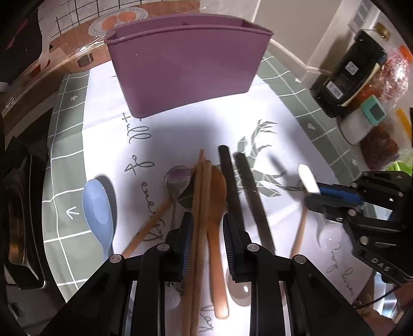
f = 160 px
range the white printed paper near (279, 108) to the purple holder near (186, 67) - 15.7 cm.
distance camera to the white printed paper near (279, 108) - 21.6 cm.
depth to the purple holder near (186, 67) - 13.6 cm.
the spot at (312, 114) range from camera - 22.2 cm.
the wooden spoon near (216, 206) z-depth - 14.2 cm.
